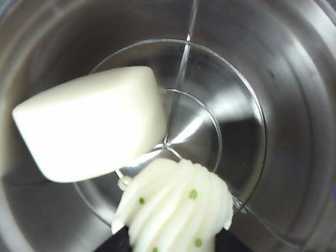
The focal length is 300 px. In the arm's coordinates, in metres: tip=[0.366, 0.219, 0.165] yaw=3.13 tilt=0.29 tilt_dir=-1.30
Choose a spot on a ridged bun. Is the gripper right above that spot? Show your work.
Ridged bun: pixel (175, 230)
Going straight down, the gripper lands at: (172, 234)
Offset right in the image ≈ 0.002 m
Offset up in the image ≈ 0.008 m
Image right, in the arm's axes = (cos(yaw), sin(yaw)) = (cos(3.13), sin(3.13)) = (-1.000, 0.012)
Image up, in the arm's axes = (-sin(yaw), cos(yaw)) = (-0.012, -1.000)
Move = offset right × image right + offset up × image up = 0.002 × (-1.000, 0.012) + 0.008 × (-0.012, -1.000) = (-0.002, -0.008) m
Goal = tip + move = (0.366, 0.219) + (-0.002, -0.008) = (0.364, 0.211) m
Distance to move = √((-0.002)² + (-0.008)²) = 0.008 m
Lined up (within 0.02 m)? 0.008 < 0.02, so yes
